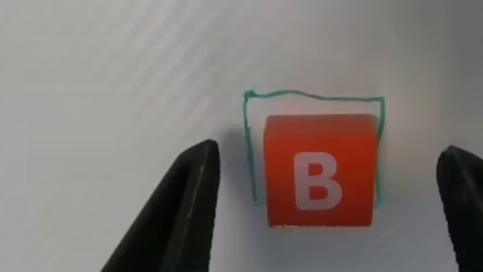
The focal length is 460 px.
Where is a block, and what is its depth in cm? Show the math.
Location: (320, 147)
Opposite edges: (265, 170), (375, 170)
Span in the image = 375 − 265 = 110 px
True span ≈ 3.0 cm
Depth = focal length × true span ÷ span in the image = 460 × 3.0 ÷ 110 = 12.5 cm
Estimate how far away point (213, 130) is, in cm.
13.4
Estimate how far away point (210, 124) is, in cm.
13.3
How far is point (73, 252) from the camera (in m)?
0.15
